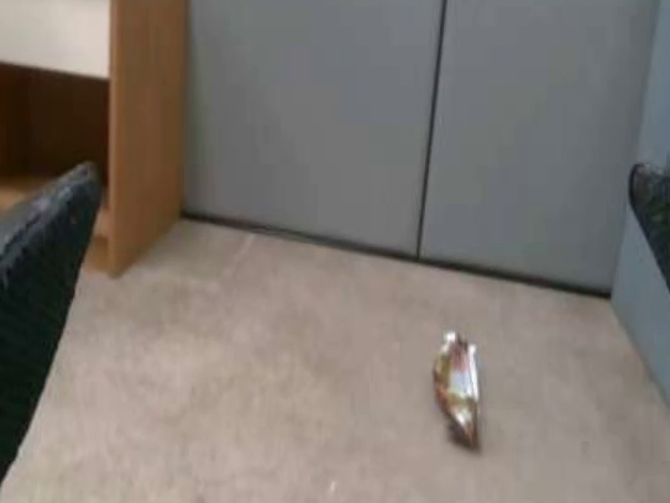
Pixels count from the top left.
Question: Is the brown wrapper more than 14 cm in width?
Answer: No

